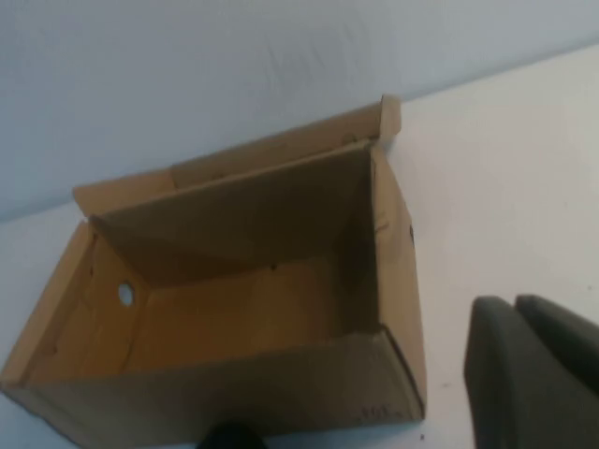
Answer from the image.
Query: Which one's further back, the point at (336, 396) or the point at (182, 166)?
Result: The point at (182, 166)
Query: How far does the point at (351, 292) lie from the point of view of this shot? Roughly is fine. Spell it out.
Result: Fifty-four centimetres
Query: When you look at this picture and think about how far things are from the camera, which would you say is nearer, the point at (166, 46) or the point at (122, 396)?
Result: The point at (122, 396)
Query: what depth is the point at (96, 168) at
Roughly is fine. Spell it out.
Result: Eighty-one centimetres
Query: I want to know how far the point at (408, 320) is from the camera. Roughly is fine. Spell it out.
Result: Forty-two centimetres
